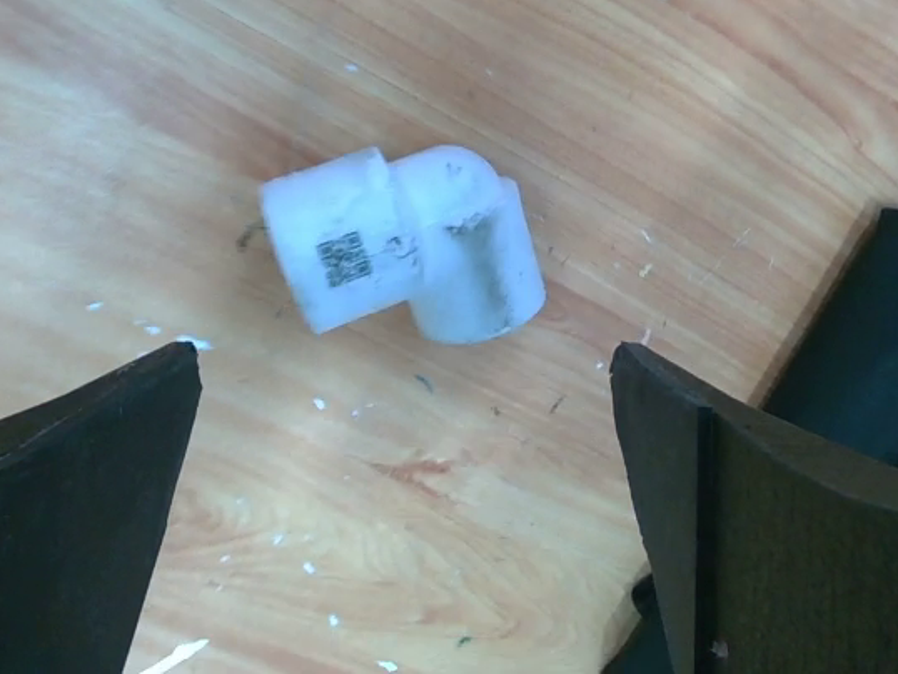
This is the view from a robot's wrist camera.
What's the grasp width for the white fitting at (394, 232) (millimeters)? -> 55 millimeters
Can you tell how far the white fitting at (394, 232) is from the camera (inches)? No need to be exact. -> 6 inches
